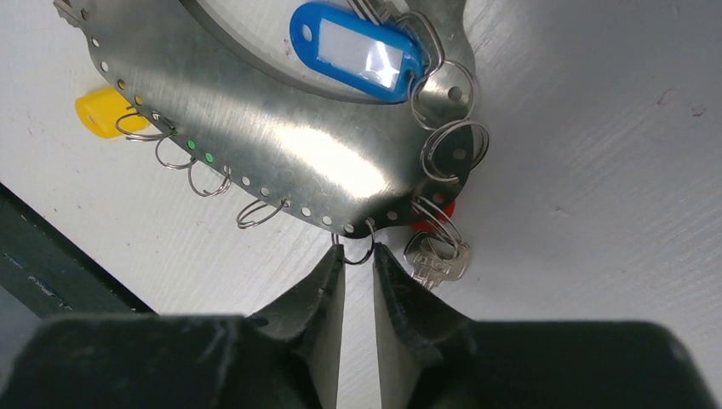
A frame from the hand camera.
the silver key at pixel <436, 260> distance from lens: 14.5 centimeters
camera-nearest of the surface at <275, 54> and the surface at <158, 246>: the surface at <275, 54>
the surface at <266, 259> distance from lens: 18.7 centimeters
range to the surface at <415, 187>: 13.6 centimeters
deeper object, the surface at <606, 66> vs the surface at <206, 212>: the surface at <206, 212>
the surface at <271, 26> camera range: 13.2 centimeters
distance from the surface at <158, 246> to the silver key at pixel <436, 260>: 16.8 centimeters
